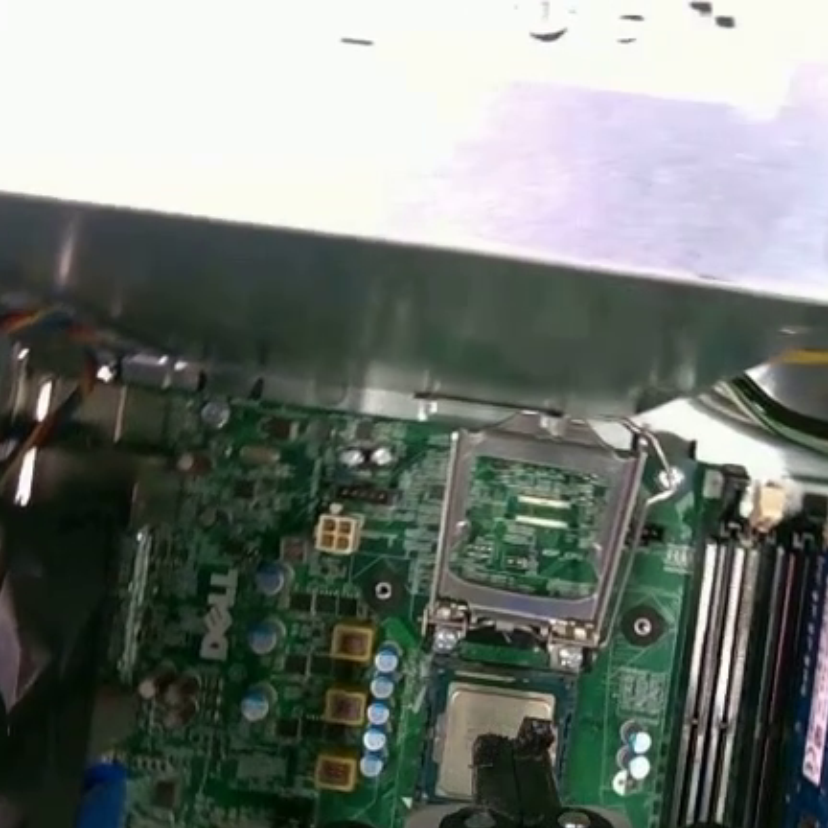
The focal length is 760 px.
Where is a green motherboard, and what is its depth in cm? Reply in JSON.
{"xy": [307, 700], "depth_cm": 21.9}
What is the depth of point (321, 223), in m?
0.079
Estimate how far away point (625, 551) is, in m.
0.219
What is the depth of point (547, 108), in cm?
7.9
